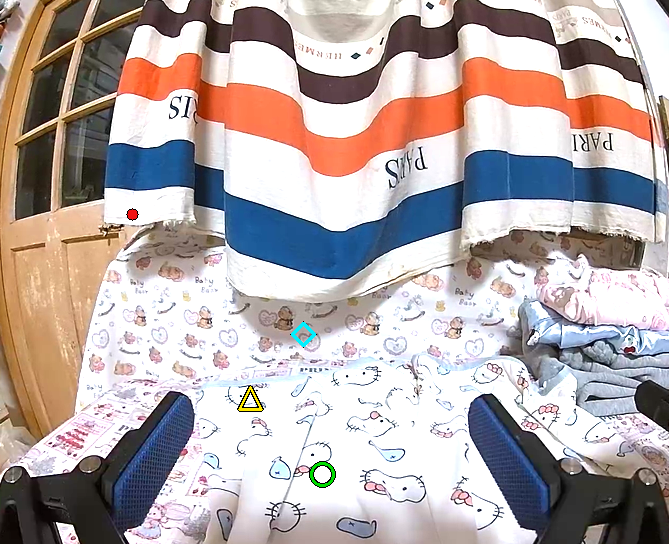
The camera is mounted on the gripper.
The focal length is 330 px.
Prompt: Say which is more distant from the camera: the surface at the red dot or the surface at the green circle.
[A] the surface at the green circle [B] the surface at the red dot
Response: [B] the surface at the red dot

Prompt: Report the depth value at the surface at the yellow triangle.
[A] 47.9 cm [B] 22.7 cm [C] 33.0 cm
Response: [C] 33.0 cm

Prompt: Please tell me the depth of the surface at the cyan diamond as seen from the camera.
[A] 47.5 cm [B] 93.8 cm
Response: [A] 47.5 cm

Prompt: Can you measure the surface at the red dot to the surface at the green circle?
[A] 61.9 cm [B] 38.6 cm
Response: [B] 38.6 cm

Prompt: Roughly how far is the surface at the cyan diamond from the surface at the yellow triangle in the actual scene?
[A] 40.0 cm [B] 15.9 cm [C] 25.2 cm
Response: [B] 15.9 cm

